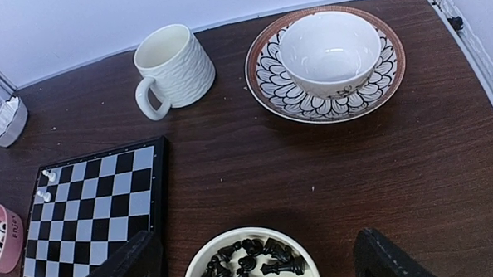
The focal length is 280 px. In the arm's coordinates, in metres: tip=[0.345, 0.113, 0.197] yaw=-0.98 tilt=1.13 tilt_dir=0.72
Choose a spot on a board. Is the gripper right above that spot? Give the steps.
Board: pixel (108, 193)
Spot straight below the gripper: (309, 274)
Error right in the picture: about -0.252 m
Error up in the picture: about 0.098 m
Picture right, in the arm's axes = (cos(yaw), sin(yaw)) = (cos(-0.98), sin(-0.98)) = (0.557, -0.830)
Picture up, in the arm's axes = (-sin(yaw), cos(yaw)) = (0.830, 0.557)
Move = error right * picture right + error up * picture up = -0.252 * (0.557, -0.830) + 0.098 * (0.830, 0.557) = (-0.059, 0.264) m
Target = tip + move = (0.345, 0.113) + (-0.059, 0.264) = (0.286, 0.377) m
Length of the move = sqrt((-0.059)^2 + 0.264^2) = 0.271 m
Lined up (within 0.02 m)? 0.271 >= 0.02, so no
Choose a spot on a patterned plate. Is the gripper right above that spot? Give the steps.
Patterned plate: pixel (270, 84)
Spot straight below the gripper: (309, 274)
Error right in the picture: about -0.026 m
Error up in the picture: about 0.233 m
Picture right, in the arm's axes = (cos(yaw), sin(yaw)) = (cos(-0.98), sin(-0.98)) = (0.557, -0.830)
Picture up, in the arm's axes = (-sin(yaw), cos(yaw)) = (0.830, 0.557)
Move = error right * picture right + error up * picture up = -0.026 * (0.557, -0.830) + 0.233 * (0.830, 0.557) = (0.179, 0.151) m
Target = tip + move = (0.345, 0.113) + (0.179, 0.151) = (0.524, 0.264) m
Length of the move = sqrt(0.179^2 + 0.151^2) = 0.234 m
Lined up (within 0.02 m)? 0.234 >= 0.02, so no
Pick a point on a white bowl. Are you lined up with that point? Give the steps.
White bowl: pixel (330, 50)
Spot straight below the gripper: (309, 274)
Error right in the picture: about 0.060 m
Error up in the picture: about 0.253 m
Picture right, in the arm's axes = (cos(yaw), sin(yaw)) = (cos(-0.98), sin(-0.98)) = (0.557, -0.830)
Picture up, in the arm's axes = (-sin(yaw), cos(yaw)) = (0.830, 0.557)
Move = error right * picture right + error up * picture up = 0.060 * (0.557, -0.830) + 0.253 * (0.830, 0.557) = (0.243, 0.091) m
Target = tip + move = (0.345, 0.113) + (0.243, 0.091) = (0.588, 0.204) m
Length of the move = sqrt(0.243^2 + 0.091^2) = 0.259 m
Lined up (within 0.02 m)? 0.259 >= 0.02, so no
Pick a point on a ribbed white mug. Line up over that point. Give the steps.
Ribbed white mug: pixel (176, 67)
Spot straight below the gripper: (309, 274)
Error right in the picture: about -0.137 m
Error up in the picture: about 0.245 m
Picture right, in the arm's axes = (cos(yaw), sin(yaw)) = (cos(-0.98), sin(-0.98)) = (0.557, -0.830)
Picture up, in the arm's axes = (-sin(yaw), cos(yaw)) = (0.830, 0.557)
Move = error right * picture right + error up * picture up = -0.137 * (0.557, -0.830) + 0.245 * (0.830, 0.557) = (0.127, 0.250) m
Target = tip + move = (0.345, 0.113) + (0.127, 0.250) = (0.472, 0.363) m
Length of the move = sqrt(0.127^2 + 0.250^2) = 0.280 m
Already lined up (within 0.02 m)? 0.280 >= 0.02, so no
